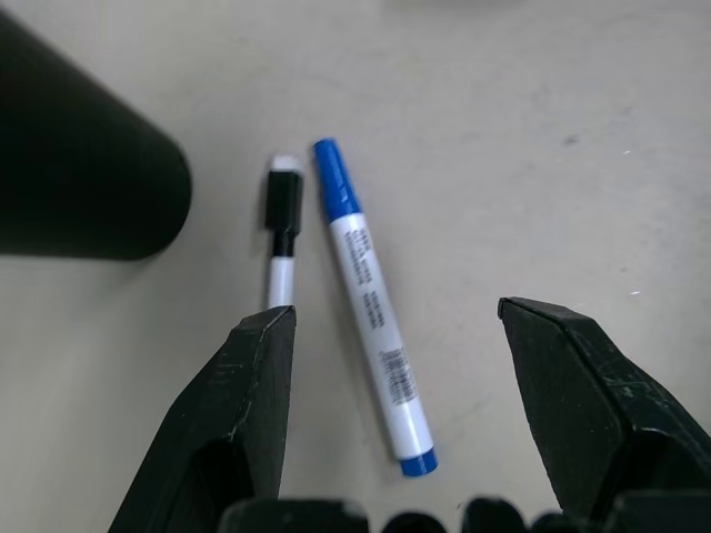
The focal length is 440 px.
Q: distance from camera to the blue-capped marker located at (x=369, y=297)?
A: 16.5 centimetres
Q: How far into the scene is the thinner black-capped marker located at (x=282, y=229), counting from the camera?
A: 16.9 centimetres
Q: Based on this photo, what's the distance between the thinner black-capped marker located at (x=282, y=229) and the blue-capped marker located at (x=369, y=297)?
A: 4.2 centimetres
Q: Quick one: depth of the spot at (x=518, y=251)?
A: 16.3 centimetres
Q: What's the camera depth reading for the spot at (x=494, y=220)?
A: 16.5 centimetres
Q: How far from the spot at (x=561, y=272) is the spot at (x=516, y=161)?
A: 4.5 centimetres
